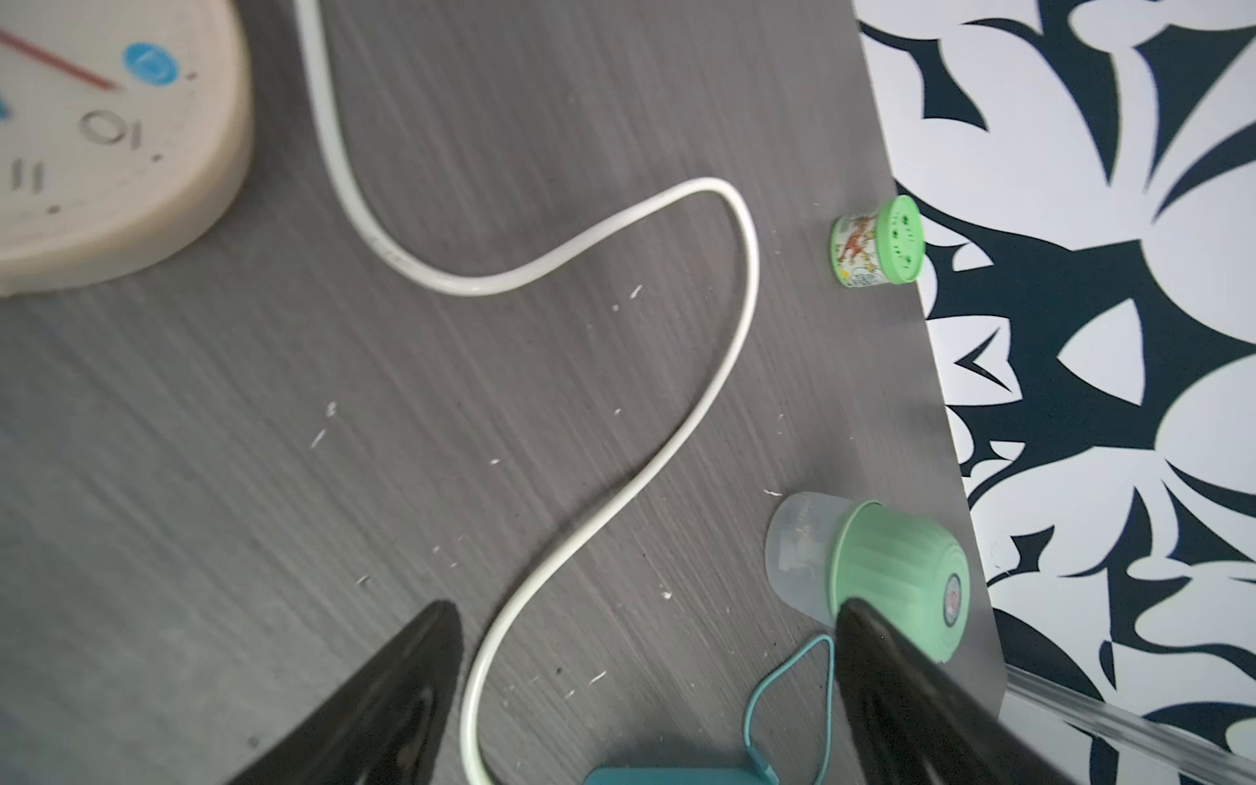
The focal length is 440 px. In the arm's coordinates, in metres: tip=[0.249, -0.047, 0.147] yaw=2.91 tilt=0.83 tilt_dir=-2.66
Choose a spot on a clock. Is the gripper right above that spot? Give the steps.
Clock: pixel (124, 77)
Spot straight below the gripper: (454, 508)
Error right in the image ~ -0.094 m
Error up in the image ~ 0.126 m
Image right, in the arm's axes = (cos(yaw), sin(yaw)) = (cos(2.91), sin(2.91)) = (-0.973, 0.230)
Image up, in the arm's axes = (-sin(yaw), cos(yaw)) = (-0.230, -0.973)
Move = error right * image right + error up * image up = -0.094 * (-0.973, 0.230) + 0.126 * (-0.230, -0.973) = (0.062, -0.144) m
Goal = tip + move = (0.249, -0.047) + (0.062, -0.144) = (0.311, -0.191) m
Distance to move = sqrt(0.062**2 + (-0.144)**2) = 0.157 m
Lined up (within 0.02 m)? 0.157 >= 0.02, so no
